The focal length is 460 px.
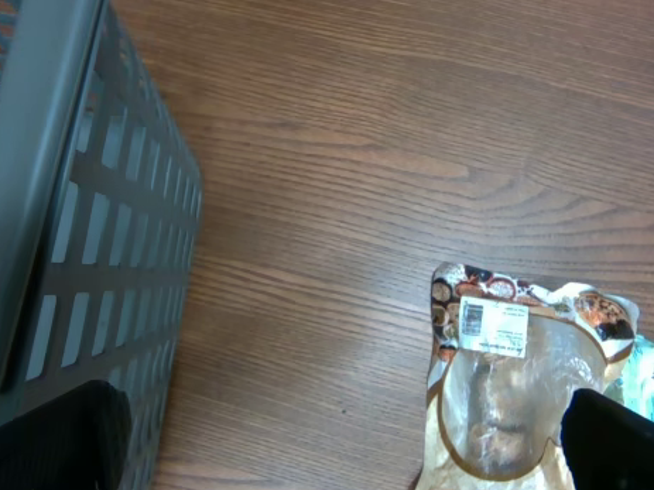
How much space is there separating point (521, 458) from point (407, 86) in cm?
30.5

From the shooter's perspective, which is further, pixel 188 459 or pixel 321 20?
pixel 321 20

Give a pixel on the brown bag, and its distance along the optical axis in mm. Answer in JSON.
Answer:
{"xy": [499, 321], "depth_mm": 334}

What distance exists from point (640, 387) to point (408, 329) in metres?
0.18

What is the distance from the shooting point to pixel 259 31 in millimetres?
398

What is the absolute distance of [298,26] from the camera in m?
0.40

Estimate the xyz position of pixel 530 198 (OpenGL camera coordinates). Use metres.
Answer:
(0.171, 0.039, -0.380)

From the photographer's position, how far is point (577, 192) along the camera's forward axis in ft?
1.25

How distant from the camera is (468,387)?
0.35m

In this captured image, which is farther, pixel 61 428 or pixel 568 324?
pixel 568 324

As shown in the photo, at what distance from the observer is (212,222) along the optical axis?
0.38 metres

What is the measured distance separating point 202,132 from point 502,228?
0.26 m

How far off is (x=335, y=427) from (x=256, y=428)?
0.06 metres

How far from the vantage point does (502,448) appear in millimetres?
330

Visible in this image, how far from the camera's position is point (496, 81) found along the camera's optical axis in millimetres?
390

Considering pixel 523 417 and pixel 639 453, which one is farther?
pixel 523 417

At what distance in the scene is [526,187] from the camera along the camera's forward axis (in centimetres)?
38.1

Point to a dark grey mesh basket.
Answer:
[44, 204]

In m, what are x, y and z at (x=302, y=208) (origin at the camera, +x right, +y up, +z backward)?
(-0.020, 0.030, -0.383)
